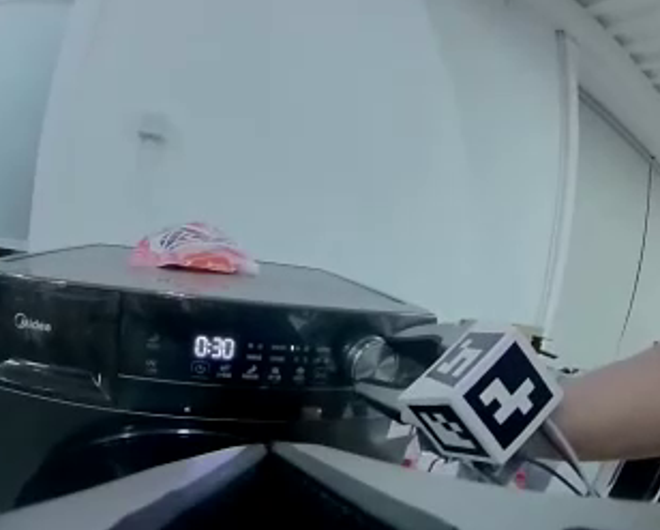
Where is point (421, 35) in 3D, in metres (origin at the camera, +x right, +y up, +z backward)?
(0.404, 0.929, -1.193)

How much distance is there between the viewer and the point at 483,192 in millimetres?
1381

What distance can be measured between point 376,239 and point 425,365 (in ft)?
2.907

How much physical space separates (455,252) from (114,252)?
124.8 centimetres

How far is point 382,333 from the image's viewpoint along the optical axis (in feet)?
1.245

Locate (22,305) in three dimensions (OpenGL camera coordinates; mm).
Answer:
(-307, -40, -234)

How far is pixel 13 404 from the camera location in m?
0.229

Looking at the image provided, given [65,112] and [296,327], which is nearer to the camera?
[296,327]

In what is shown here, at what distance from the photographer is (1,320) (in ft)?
0.741

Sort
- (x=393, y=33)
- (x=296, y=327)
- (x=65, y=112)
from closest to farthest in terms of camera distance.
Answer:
(x=296, y=327)
(x=65, y=112)
(x=393, y=33)

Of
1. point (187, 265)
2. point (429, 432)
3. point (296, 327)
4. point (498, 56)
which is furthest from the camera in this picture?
point (498, 56)

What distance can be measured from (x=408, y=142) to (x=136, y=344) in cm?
119.6

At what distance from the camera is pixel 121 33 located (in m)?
0.805

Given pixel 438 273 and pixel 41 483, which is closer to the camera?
pixel 41 483

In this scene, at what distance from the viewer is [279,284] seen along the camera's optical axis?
475mm

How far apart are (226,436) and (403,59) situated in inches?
54.22

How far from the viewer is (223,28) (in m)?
0.928

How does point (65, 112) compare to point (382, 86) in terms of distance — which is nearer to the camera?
point (65, 112)

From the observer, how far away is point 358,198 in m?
1.171

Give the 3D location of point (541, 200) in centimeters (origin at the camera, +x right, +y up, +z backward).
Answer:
(106.4, 32.2, -154.0)

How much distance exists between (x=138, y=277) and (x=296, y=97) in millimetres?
933

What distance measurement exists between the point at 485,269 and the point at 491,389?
1381 mm

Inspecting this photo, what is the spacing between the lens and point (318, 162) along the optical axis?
1100mm
